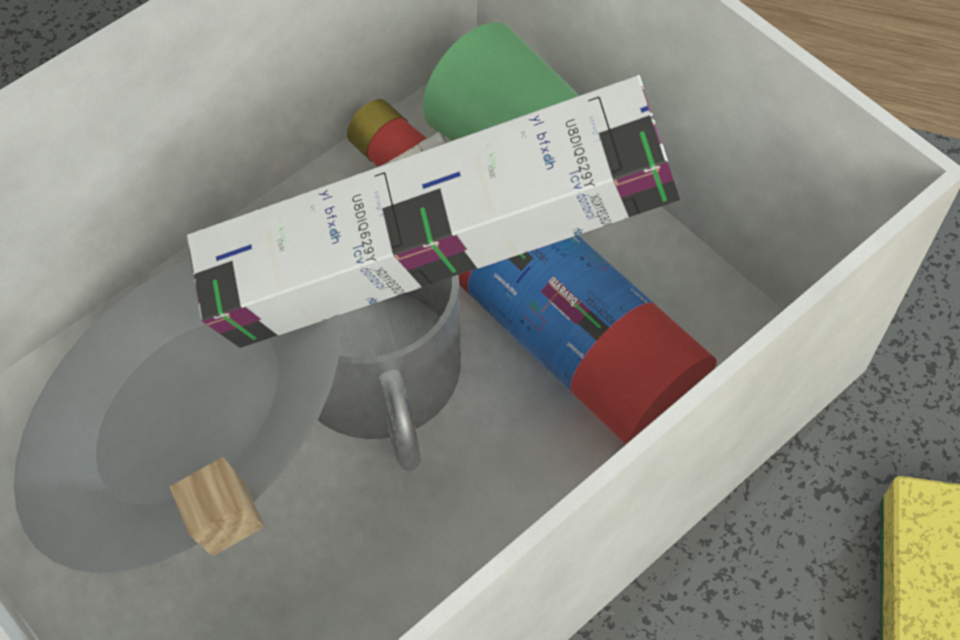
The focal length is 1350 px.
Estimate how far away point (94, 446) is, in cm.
62.0
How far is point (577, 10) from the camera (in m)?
0.691
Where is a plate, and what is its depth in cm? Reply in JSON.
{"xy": [160, 424], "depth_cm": 61.0}
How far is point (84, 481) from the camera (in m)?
0.605
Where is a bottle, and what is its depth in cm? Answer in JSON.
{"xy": [569, 310], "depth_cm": 64.4}
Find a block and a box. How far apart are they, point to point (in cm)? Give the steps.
Block: at (216, 507), depth ~ 51.6 cm
Box: at (433, 215), depth ~ 54.6 cm
Gap across the image ~ 14.0 cm
Depth gap = 54.6 - 51.6 = 3.0 cm
Total distance = sqrt(gap across the image**2 + depth gap**2) = sqrt(14.0**2 + 3.0**2) = 14.3 cm
